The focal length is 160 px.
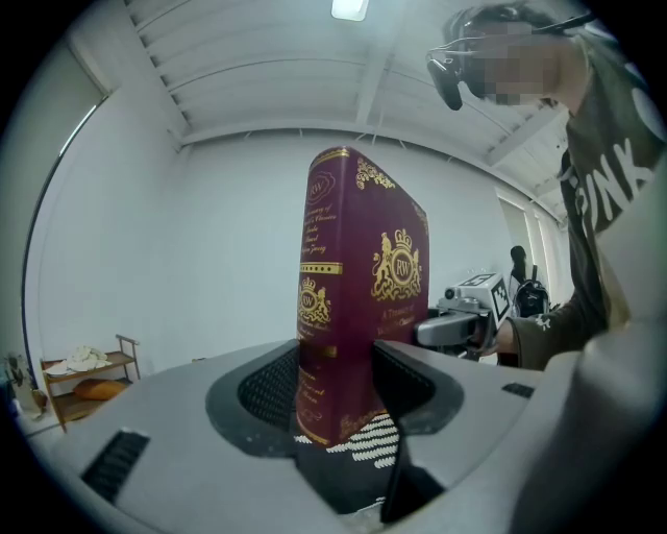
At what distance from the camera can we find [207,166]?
1252 mm

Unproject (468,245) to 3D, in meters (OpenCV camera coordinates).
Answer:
(1.581, -0.258, 1.542)

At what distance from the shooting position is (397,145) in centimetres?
159.5

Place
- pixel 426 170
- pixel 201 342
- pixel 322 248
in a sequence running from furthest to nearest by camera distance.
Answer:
pixel 426 170
pixel 201 342
pixel 322 248

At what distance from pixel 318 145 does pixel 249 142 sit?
31.10 inches

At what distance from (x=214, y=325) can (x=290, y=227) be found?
1.042 meters

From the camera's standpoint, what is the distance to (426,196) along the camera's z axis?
5.028 ft

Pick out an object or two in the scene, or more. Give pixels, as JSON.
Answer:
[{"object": "book", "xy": [354, 304]}]

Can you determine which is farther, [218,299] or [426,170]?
[426,170]

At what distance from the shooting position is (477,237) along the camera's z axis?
1.587m

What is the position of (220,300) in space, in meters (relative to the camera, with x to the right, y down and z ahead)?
(-0.941, 0.275, 1.103)

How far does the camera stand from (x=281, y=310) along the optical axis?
116.7 centimetres

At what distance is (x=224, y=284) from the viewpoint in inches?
44.41

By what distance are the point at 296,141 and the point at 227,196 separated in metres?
0.944

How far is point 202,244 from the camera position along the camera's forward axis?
3.748 feet

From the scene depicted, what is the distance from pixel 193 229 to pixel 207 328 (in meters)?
0.892

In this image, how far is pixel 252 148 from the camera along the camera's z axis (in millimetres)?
1354

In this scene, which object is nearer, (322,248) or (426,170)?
(322,248)
